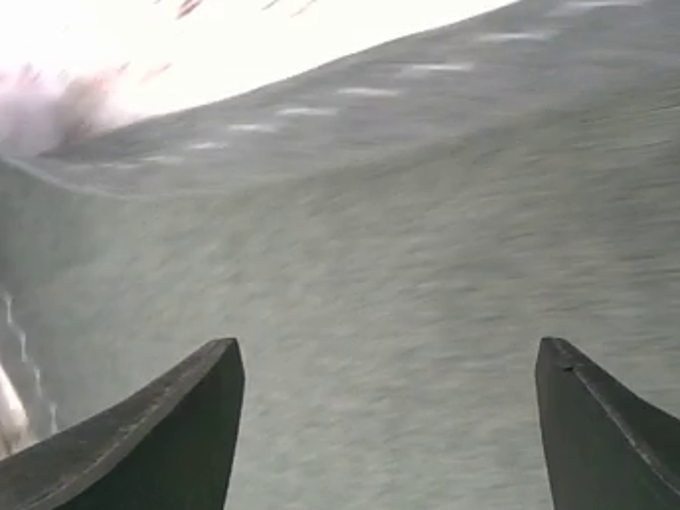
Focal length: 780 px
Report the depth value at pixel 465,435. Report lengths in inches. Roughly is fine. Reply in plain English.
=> The depth is 10 in.
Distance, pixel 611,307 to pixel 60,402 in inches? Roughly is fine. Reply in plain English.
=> I get 12 in.
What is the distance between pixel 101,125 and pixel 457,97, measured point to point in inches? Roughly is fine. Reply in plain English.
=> I get 7 in.
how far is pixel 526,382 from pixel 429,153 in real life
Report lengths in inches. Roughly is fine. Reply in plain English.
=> approx 3 in
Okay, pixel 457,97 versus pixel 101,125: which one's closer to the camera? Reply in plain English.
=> That's pixel 457,97.
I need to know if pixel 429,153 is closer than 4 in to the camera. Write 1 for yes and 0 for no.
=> 0
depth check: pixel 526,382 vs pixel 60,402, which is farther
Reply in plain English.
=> It's pixel 60,402.
